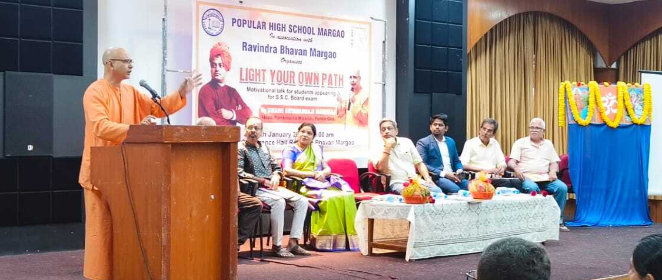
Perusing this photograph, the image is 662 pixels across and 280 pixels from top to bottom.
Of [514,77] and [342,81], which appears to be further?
[514,77]

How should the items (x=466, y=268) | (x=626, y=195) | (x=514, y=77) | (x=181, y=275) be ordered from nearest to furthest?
1. (x=181, y=275)
2. (x=466, y=268)
3. (x=626, y=195)
4. (x=514, y=77)

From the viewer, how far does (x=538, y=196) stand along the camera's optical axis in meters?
6.47

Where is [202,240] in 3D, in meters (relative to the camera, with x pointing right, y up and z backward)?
(-0.65, -0.50, -3.96)

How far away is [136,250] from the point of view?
12.5ft

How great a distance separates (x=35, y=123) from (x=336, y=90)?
9.23 feet

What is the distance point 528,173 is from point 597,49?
3280mm

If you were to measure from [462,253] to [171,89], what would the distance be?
2.67 m

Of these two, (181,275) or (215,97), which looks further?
(215,97)

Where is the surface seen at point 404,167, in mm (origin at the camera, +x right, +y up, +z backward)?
(638, -242, -6817)

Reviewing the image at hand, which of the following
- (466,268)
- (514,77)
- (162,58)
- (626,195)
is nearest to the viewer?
(466,268)

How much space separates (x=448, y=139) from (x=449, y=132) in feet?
2.53

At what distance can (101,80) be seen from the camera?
4.39 meters

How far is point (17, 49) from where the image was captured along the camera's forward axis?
5.71 metres

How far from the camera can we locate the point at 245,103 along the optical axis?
6845 mm

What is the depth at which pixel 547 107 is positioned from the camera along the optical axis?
9940 millimetres

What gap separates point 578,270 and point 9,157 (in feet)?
13.3

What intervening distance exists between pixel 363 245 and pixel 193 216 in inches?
86.2

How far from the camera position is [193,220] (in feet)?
12.8

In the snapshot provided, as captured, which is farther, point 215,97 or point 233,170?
point 215,97

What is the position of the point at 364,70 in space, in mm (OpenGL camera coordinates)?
(326, 673, -7654)

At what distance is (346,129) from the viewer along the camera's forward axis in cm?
755

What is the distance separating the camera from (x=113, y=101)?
14.3ft
